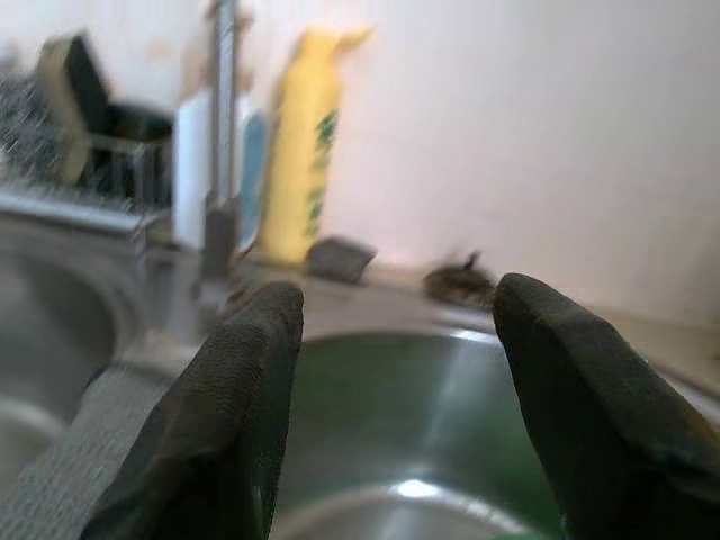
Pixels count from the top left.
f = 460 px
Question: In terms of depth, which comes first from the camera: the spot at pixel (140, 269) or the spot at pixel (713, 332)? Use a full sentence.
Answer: Depth-wise, of the spot at pixel (140, 269) and the spot at pixel (713, 332), the nearer is the spot at pixel (140, 269).

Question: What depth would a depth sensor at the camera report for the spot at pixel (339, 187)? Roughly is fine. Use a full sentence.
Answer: The camera is separated from the spot at pixel (339, 187) by 430 mm.

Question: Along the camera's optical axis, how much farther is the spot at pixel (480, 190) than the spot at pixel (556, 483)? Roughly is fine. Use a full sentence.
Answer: Along the optical axis, the spot at pixel (480, 190) lies beyond the spot at pixel (556, 483) by 356 mm.

